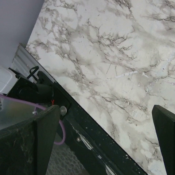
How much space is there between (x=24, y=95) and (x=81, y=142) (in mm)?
201

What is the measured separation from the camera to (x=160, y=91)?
32.1 centimetres

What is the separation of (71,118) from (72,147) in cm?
8.4

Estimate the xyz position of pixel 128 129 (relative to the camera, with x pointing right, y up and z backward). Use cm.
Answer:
(9.8, -10.0, -36.5)

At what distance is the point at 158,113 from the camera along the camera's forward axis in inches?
4.83

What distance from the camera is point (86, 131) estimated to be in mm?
450

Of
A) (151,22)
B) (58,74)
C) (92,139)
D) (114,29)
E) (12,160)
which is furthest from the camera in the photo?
(58,74)

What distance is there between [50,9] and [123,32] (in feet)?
1.06

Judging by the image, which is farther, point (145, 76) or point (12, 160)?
point (145, 76)

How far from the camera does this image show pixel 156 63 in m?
0.33

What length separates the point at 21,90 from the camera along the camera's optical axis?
0.44 metres

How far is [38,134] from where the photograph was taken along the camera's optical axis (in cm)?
11.1

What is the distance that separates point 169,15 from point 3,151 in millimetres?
368

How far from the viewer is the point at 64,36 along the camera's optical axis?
20.86 inches

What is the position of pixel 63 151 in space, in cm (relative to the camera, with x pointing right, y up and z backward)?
(-7.2, -19.7, -50.2)

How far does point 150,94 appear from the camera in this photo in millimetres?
334

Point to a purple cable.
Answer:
(63, 128)

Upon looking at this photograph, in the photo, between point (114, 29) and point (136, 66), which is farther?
point (114, 29)
